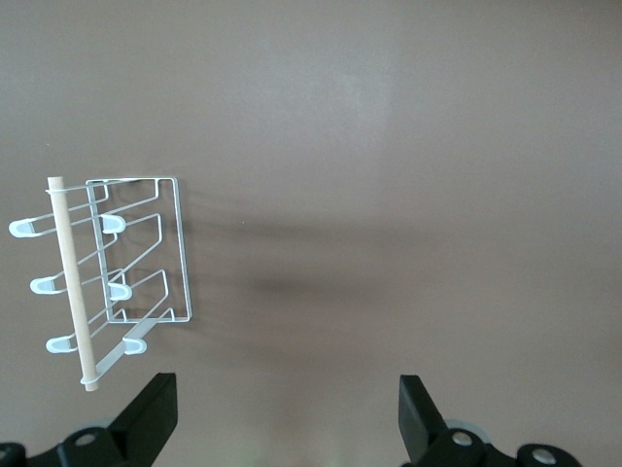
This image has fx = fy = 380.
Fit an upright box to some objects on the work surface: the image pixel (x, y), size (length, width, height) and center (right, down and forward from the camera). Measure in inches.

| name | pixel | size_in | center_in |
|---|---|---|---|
| white wire rack | [138, 259] | [9.4, 8.8, 6.8] | [-11.9, 2.0, 19.7] |

